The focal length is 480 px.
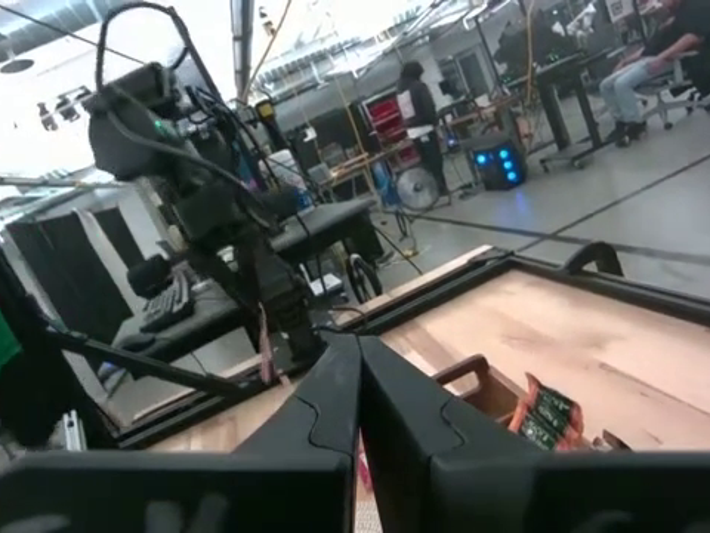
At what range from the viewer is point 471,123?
465.8cm

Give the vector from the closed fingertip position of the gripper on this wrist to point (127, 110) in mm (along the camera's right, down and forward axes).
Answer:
(-190, -149, 276)

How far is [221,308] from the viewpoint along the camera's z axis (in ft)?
3.701

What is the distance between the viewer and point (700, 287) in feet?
7.098

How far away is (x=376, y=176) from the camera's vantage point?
4.761 meters

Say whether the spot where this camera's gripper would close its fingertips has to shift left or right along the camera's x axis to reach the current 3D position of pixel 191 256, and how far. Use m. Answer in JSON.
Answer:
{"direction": "left", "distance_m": 0.158}

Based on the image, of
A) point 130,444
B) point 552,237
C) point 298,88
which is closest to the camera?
point 130,444

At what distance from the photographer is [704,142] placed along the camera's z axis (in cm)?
378.3

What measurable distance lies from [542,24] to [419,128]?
1342 mm

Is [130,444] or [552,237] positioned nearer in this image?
[130,444]

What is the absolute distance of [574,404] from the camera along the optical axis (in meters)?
0.346

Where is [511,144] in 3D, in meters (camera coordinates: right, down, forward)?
(1.457, -1.150, 4.680)

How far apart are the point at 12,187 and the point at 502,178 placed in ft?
14.645

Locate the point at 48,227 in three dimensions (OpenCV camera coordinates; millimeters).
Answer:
(-2638, -339, 3902)

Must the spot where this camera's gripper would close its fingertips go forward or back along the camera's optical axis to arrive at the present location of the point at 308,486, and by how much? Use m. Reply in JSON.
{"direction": "back", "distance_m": 0.074}

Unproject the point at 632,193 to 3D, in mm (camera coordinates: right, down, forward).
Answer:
(1909, -507, 3502)

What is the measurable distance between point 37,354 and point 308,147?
4279mm

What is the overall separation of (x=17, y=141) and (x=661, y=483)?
493.6 cm

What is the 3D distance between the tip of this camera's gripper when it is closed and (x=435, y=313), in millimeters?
681

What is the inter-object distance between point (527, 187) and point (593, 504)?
196.28 inches

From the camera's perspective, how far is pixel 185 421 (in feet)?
2.418

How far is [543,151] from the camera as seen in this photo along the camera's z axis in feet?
15.327

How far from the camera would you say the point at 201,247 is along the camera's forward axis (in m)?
0.463

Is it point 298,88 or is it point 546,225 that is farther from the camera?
point 298,88

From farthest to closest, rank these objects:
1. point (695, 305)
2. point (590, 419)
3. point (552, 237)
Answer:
point (552, 237), point (695, 305), point (590, 419)

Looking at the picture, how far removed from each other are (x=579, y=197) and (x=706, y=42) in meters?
1.852

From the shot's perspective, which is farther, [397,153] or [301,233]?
[397,153]
